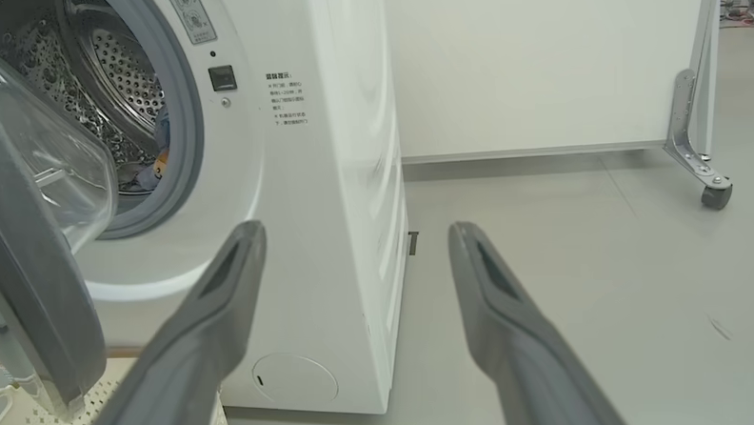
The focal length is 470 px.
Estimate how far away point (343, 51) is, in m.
0.434
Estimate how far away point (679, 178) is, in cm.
100.4
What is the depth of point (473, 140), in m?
1.034
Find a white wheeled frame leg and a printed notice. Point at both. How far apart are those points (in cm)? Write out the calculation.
White wheeled frame leg: pixel (717, 187), depth ≈ 85.7 cm
Printed notice: pixel (286, 91), depth ≈ 39.1 cm
Offset across the image ≈ 75.3 cm
Depth offset = 85.7 − 39.1 = 46.6 cm
Total distance = √(offset across the image² + depth offset²) = √(75.3² + 46.6²) = 88.6 cm
